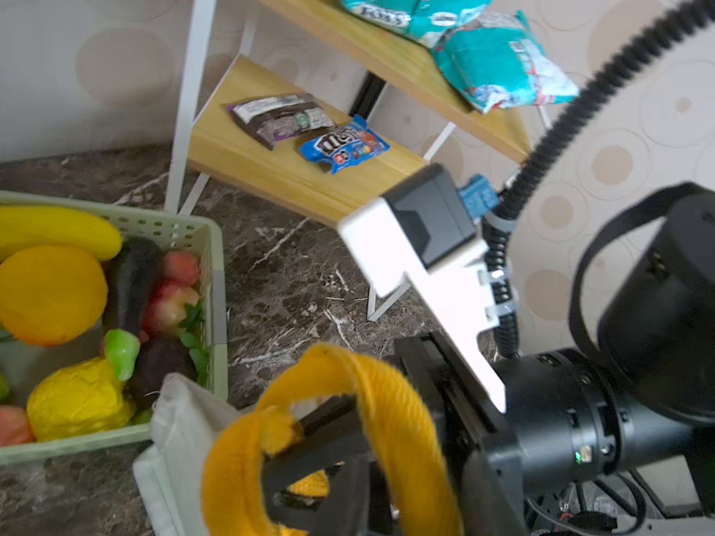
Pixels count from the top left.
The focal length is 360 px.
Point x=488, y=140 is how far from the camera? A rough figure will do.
The depth is 31 centimetres.

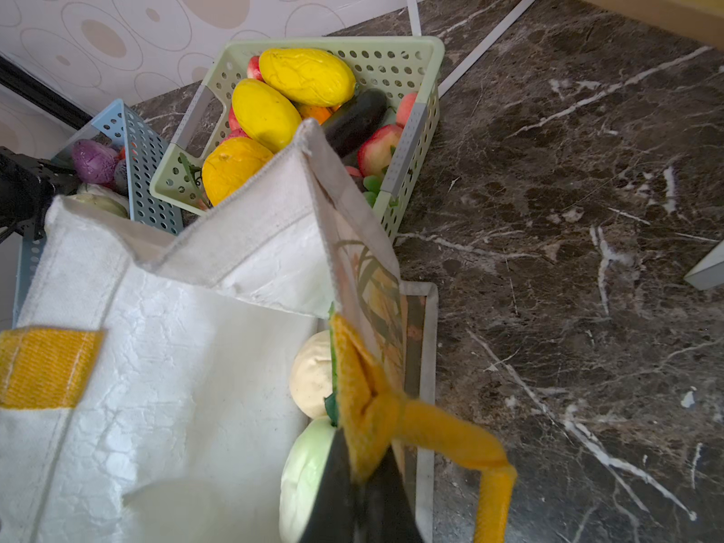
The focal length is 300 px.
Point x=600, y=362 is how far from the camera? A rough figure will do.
The depth is 23 centimetres.

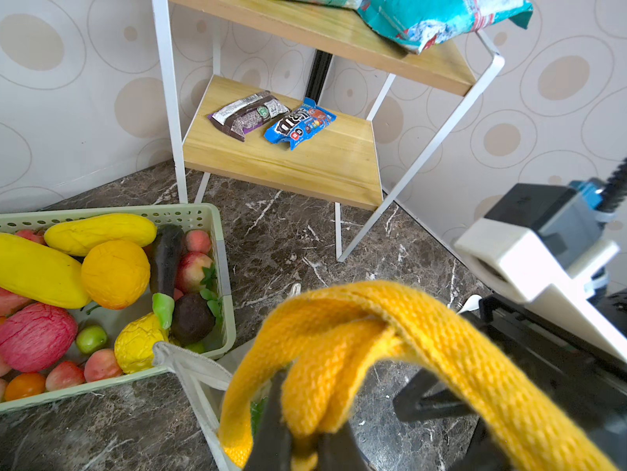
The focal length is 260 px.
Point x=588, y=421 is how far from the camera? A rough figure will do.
The depth is 12 centimetres.

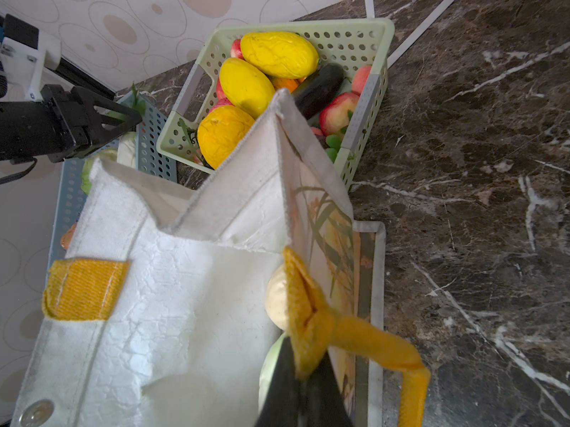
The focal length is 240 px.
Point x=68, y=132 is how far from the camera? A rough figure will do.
The depth is 30 centimetres.

